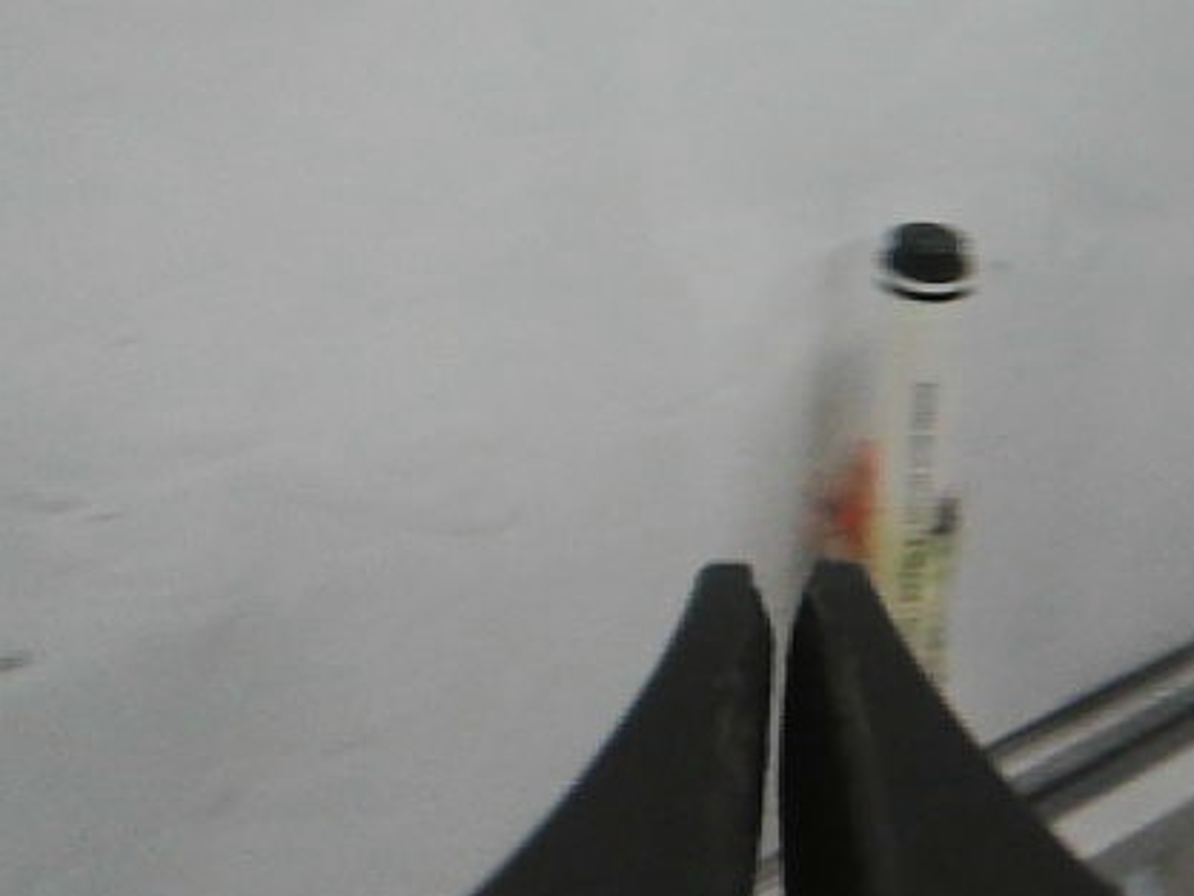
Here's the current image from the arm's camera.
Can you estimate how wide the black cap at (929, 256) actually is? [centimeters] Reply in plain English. The width of the black cap at (929, 256) is 1.4 centimeters.
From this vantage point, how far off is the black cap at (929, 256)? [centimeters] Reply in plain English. The camera is separated from the black cap at (929, 256) by 22.7 centimeters.
